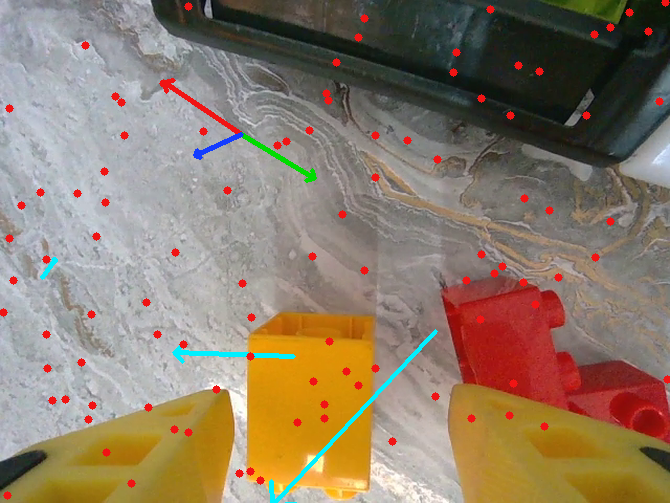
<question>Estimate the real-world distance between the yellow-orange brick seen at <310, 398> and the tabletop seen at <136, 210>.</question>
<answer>88 mm</answer>
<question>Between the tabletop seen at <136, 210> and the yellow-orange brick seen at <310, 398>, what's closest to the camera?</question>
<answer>the yellow-orange brick</answer>
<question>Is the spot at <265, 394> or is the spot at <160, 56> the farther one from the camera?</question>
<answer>the spot at <160, 56></answer>
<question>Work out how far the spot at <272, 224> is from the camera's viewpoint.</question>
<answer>133 mm</answer>
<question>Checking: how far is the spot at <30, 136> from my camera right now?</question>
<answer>142 mm</answer>
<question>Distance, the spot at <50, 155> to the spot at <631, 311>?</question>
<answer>196 mm</answer>
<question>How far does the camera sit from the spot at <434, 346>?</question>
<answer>129 mm</answer>
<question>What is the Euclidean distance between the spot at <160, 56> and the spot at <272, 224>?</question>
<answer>68 mm</answer>
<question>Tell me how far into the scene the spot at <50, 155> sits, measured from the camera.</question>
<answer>141 mm</answer>
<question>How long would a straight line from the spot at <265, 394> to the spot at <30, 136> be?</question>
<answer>123 mm</answer>
